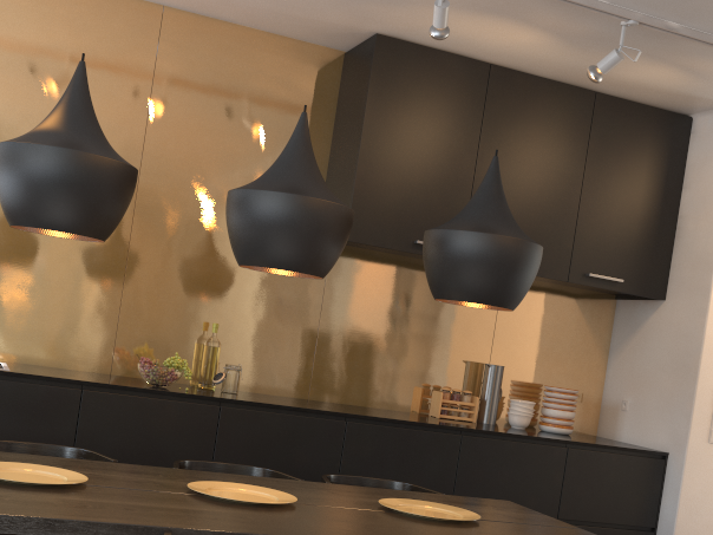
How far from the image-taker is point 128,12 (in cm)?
539

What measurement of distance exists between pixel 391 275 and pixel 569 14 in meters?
1.80

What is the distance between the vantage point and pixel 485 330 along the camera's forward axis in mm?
6068

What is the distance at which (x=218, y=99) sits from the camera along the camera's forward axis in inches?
218

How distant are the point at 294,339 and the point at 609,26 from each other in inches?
88.7

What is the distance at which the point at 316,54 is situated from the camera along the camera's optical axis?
226 inches

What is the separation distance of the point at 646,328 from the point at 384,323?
60.8 inches

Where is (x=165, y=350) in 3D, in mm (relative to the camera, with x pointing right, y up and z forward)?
(-991, -431, 5413)

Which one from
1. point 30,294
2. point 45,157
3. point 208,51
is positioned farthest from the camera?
point 208,51

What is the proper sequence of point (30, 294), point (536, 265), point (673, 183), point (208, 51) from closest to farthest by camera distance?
point (536, 265) → point (30, 294) → point (208, 51) → point (673, 183)

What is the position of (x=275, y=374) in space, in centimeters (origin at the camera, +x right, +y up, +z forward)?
(-44, -58, 562)

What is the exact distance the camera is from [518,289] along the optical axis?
11.4 feet

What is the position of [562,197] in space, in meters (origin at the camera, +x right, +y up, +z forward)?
(1.12, 0.37, 5.71)

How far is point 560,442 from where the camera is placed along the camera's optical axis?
17.8ft

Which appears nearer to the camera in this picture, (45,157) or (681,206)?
(45,157)

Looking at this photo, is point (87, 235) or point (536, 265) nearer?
point (87, 235)

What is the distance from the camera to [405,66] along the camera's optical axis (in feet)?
17.7

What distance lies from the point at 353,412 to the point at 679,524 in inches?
75.3

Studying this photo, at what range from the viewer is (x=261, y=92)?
18.5 feet

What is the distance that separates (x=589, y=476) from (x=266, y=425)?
181 cm

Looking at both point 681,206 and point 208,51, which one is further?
point 681,206

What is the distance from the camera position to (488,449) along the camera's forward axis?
527cm

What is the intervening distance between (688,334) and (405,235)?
168 cm
